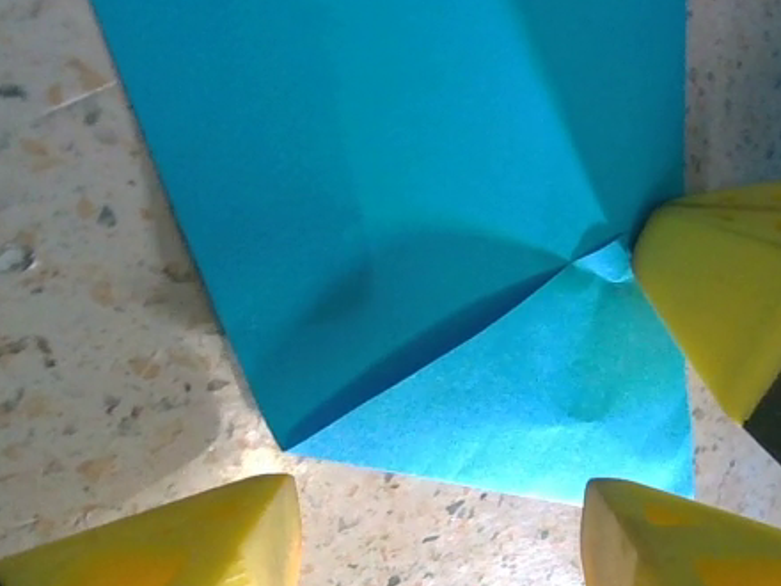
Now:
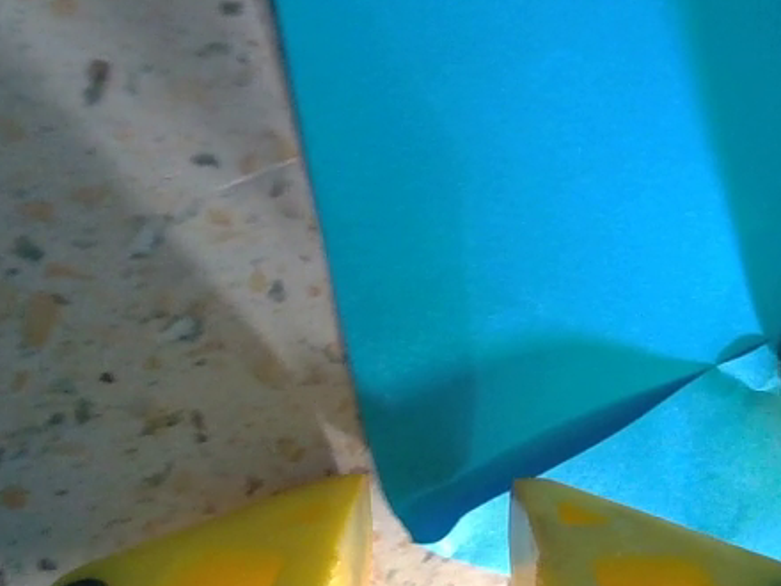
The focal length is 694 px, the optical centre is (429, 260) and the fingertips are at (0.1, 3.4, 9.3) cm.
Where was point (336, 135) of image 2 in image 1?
[145, 60]
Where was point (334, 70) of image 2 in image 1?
out of view
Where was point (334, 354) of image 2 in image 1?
[176, 273]
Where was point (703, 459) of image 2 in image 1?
[568, 349]
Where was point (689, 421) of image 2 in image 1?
[552, 316]
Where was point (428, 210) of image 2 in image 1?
[255, 128]
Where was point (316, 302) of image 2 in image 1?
[150, 225]
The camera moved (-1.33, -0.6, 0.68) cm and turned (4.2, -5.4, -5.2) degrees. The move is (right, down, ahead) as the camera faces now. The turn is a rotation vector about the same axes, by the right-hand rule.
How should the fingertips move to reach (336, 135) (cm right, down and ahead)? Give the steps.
In image 1: (145, 60)
Lens distortion: small
Without the rotation = (145, 60) rotated by (-4.2, 5.4, 5.2) degrees = (239, 99)
Parallax in x = 239 − 336 = -97 px
Pixels from centre = 239 − 429 = -190 px
Depth = (focal length × move right − pixels from centre × move ahead) / parallax = (694 × (-1.33) − (-190) × 0.68) / (-97) = (-923.02 − (-129.2)) / (-97) = -793.82 / (-97) = 8.2 cm
Right of the camera = (x − centre x) × depth / focal length = (336 − 429) × 8.2 / 694 = -1.1 cm
Down from the camera = (y − centre y) × depth / focal length = (135 − 260) × 8.2 / 694 = -1.5 cm
From the fingertips = (right, down, depth) − fingertips = (-1.1, -1.5, 8.2) − (0.1, 3.4, 9.3) = (-1.2, -4.9, -1.1) cm
Between the fingers? no
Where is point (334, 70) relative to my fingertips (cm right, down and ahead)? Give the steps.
In image 1: out of view, so can't triangulate
Depth by eye ≈ 7.7 cm
Right of the camera = (x − centre x) × depth / focal length = (334 − 429) × 7.7 / 694 = -1.1 cm
Down from the camera = (y − centre y) × depth / focal length = (70 − 260) × 7.7 / 694 = -2.1 cm
From the fingertips = (right, down, depth) − fingertips = (-1.1, -2.1, 7.7) − (0.1, 3.4, 9.3) = (-1.2, -5.5, -1.6) cm
Between the fingers? no
